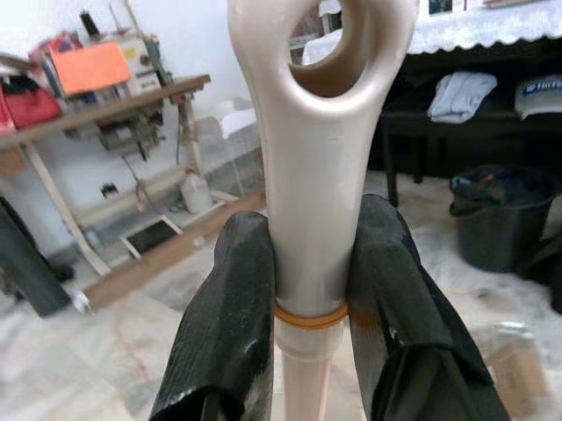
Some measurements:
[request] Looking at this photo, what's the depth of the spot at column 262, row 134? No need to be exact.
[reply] I'd estimate 7 centimetres.
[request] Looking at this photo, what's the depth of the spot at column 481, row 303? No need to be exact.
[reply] I'd estimate 104 centimetres.
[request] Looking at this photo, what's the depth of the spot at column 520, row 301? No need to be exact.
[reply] I'd estimate 102 centimetres.
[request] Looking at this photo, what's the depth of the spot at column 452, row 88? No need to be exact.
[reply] I'd estimate 122 centimetres.
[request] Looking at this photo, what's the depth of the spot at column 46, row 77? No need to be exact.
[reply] I'd estimate 134 centimetres.
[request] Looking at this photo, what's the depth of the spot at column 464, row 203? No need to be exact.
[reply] I'd estimate 109 centimetres.
